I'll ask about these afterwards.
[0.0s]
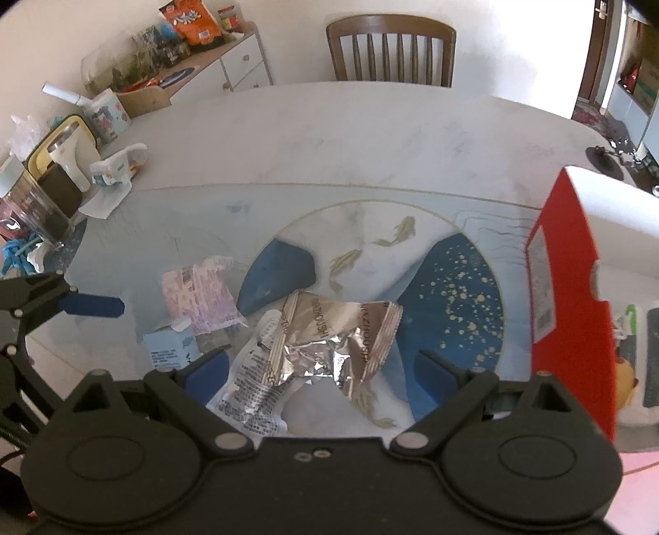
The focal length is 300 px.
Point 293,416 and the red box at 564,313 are 21.4 centimeters apart.
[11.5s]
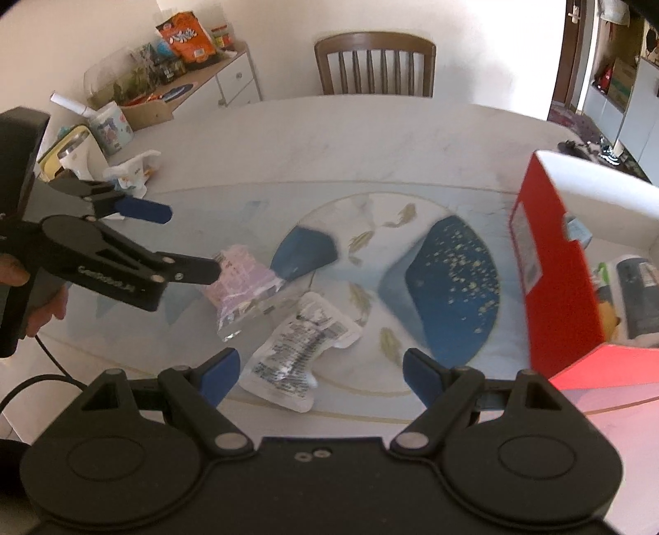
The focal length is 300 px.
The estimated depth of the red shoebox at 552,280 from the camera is 20.9 centimeters.
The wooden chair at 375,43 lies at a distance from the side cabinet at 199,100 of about 59.2 centimeters.
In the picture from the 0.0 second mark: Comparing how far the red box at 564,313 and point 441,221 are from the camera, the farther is point 441,221.
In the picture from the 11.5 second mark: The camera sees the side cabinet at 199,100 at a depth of 69.2 centimeters.
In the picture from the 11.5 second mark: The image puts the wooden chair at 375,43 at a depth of 76.7 centimeters.
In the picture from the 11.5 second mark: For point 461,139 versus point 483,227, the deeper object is point 461,139.
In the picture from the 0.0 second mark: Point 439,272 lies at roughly 26.1 centimeters from the camera.
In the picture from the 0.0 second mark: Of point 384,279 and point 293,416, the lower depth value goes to point 293,416.
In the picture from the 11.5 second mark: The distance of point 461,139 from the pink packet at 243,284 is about 38.8 centimeters.
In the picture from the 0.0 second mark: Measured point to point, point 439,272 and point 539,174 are 20.9 centimeters apart.
